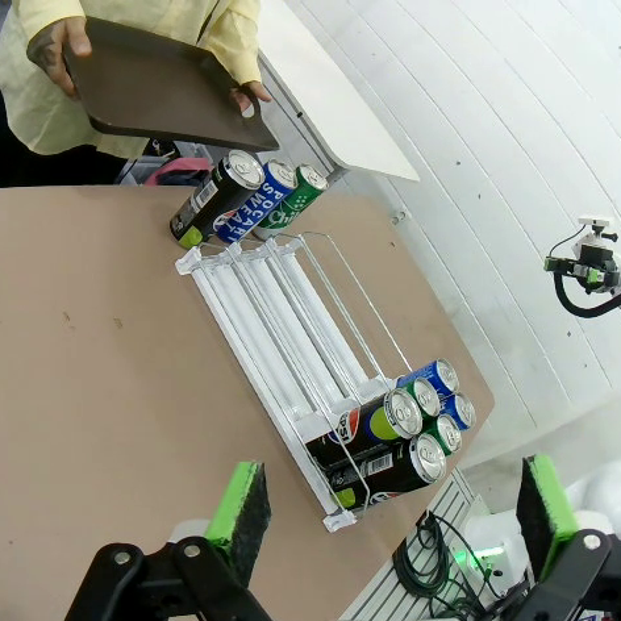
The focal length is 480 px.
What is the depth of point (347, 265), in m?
0.88
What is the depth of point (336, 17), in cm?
206.4
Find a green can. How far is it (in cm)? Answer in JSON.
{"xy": [313, 183], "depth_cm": 64.9}
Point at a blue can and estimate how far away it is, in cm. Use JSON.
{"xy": [280, 180], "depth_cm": 58.9}
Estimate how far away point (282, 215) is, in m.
0.69
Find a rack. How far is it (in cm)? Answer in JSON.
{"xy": [307, 375], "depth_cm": 63.4}
